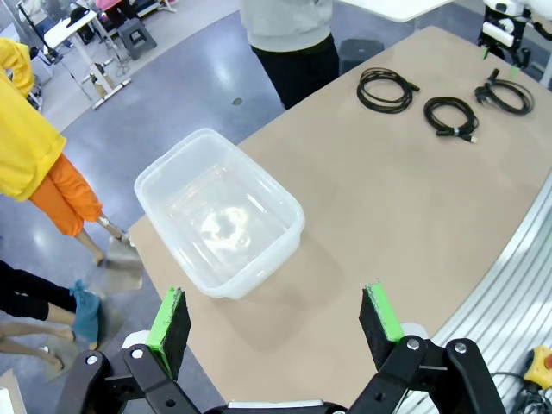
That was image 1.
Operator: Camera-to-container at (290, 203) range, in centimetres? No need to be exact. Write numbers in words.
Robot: Fifty-one centimetres
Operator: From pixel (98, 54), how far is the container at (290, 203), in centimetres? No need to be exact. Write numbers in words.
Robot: Four hundred seventy-two centimetres
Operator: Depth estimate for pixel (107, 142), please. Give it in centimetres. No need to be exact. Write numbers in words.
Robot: Two hundred forty-four centimetres
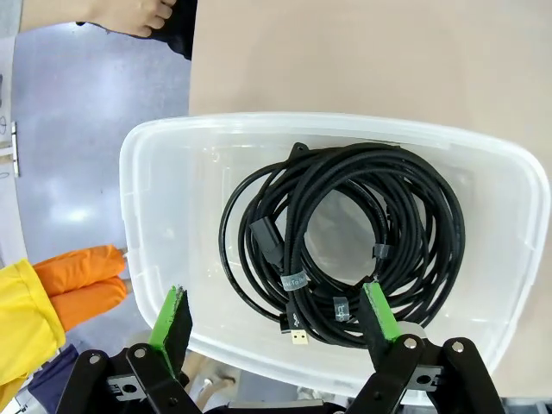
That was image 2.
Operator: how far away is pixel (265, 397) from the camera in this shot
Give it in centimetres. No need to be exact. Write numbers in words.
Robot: One hundred sixty-six centimetres
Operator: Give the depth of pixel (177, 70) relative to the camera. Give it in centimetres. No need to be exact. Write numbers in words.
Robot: One hundred thirty-five centimetres
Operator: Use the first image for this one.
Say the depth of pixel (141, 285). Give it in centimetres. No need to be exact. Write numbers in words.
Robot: One hundred sixty-seven centimetres
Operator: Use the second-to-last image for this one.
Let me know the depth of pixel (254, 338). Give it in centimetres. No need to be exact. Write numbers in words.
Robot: Fifty-two centimetres
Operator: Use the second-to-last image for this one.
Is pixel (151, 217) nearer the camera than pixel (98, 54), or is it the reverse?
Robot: Pixel (151, 217)
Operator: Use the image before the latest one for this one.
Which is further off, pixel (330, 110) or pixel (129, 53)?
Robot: Pixel (129, 53)
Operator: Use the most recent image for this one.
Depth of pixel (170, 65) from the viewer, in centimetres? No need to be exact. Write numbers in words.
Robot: One hundred thirty-six centimetres
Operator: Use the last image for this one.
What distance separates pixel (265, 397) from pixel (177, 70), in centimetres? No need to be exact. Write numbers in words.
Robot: One hundred eighty-six centimetres
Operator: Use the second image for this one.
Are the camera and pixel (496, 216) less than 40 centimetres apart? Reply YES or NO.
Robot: YES
